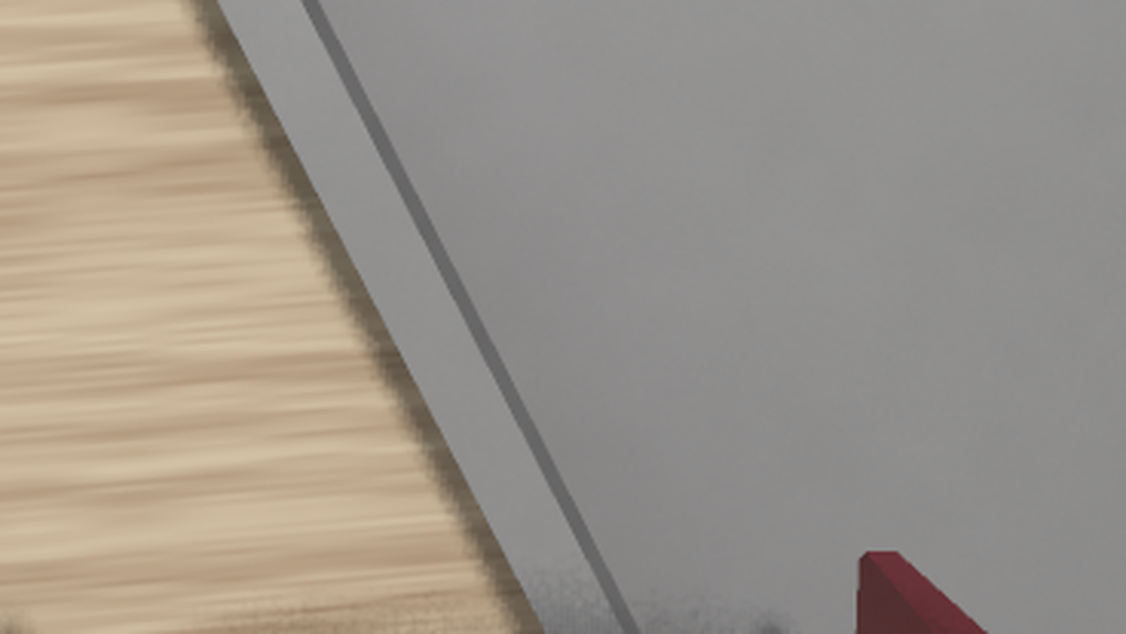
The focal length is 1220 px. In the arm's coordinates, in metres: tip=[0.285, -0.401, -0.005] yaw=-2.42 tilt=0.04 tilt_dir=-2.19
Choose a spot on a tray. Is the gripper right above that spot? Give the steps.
Tray: pixel (858, 68)
Where the gripper would land: (378, 465)
Error right in the image ≈ 0.054 m
Error up in the image ≈ 0.047 m
Image right, in the arm's axes = (cos(yaw), sin(yaw)) = (cos(-2.42), sin(-2.42)) = (-0.751, -0.661)
Image up, in the arm's axes = (-sin(yaw), cos(yaw)) = (0.661, -0.751)
Move = error right × image right + error up × image up = 0.054 × (-0.751, -0.661) + 0.047 × (0.661, -0.751) = (-0.009, -0.071) m
Target = tip + move = (0.285, -0.401) + (-0.009, -0.071) = (0.276, -0.472) m
Distance to move = √((-0.009)² + (-0.071)²) = 0.072 m
Lined up (within 0.02 m)? 0.072 ≥ 0.02, so no
